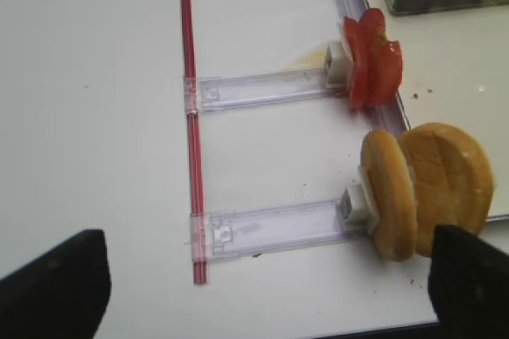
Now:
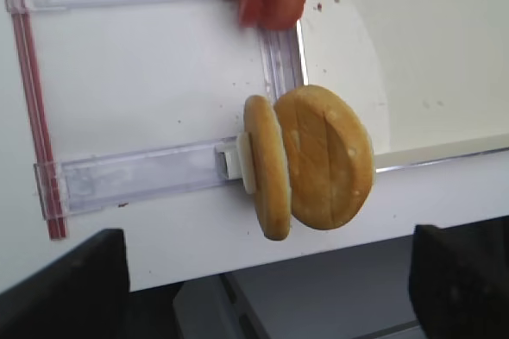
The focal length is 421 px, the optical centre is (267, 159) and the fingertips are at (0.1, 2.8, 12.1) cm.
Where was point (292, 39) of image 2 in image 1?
[395, 111]
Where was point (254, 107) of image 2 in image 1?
[371, 136]
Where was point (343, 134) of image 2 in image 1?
[454, 141]
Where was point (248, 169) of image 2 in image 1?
[370, 197]
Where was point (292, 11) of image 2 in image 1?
[392, 80]
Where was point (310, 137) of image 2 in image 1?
[424, 162]
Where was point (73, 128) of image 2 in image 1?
[221, 189]
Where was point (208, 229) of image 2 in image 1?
[333, 282]
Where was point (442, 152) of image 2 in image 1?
out of view
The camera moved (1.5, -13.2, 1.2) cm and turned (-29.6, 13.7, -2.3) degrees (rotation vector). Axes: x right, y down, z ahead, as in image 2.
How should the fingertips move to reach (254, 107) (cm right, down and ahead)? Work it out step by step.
Same point in image 1: (371, 136)
Lens distortion: small
Corrected for the turn = (371, 136) rotated by (29.6, -13.7, 2.3) degrees = (281, -104)
Parallax in y = -104 - 107 = -211 px
Pixels from centre = -104 - 159 = -263 px
Depth = (focal length × move down - pixels from centre × move ahead) / parallax = (421 × (-13.2) - (-263) × 1.2) / (-211) = (-5557.2 - (-315.6)) / (-211) = -5241.6 / (-211) = 24.8 cm
Right of the camera = (x - centre x) × depth / focal length = (254 - 267) × 24.8 / 421 = -0.8 cm
Down from the camera = (y - centre y) × depth / focal length = (107 - 159) × 24.8 / 421 = -3.1 cm
From the fingertips = (right, down, depth) - fingertips = (-0.8, -3.1, 24.8) - (0.1, 2.8, 12.1) = (-0.9, -5.9, 12.7) cm
Is that point where the fingertips would close? no
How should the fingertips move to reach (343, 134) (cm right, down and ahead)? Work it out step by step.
Same point in image 1: (454, 141)
Lens distortion: small
Corrected for the turn = (454, 141) rotated by (29.6, -13.7, 2.3) degrees = (367, -87)
Parallax in y = -87 - 134 = -221 px
Pixels from centre = -87 - 159 = -246 px
Depth = (focal length × move down - pixels from centre × move ahead) / parallax = (421 × (-13.2) - (-246) × 1.2) / (-221) = (-5557.2 - (-295.2)) / (-221) = -5262 / (-221) = 23.8 cm
Right of the camera = (x - centre x) × depth / focal length = (343 - 267) × 23.8 / 421 = 4.3 cm
Down from the camera = (y - centre y) × depth / focal length = (134 - 159) × 23.8 / 421 = -1.4 cm
From the fingertips = (right, down, depth) - fingertips = (4.3, -1.4, 23.8) - (0.1, 2.8, 12.1) = (4.2, -4.2, 11.7) cm
Is that point where the fingertips would close? no
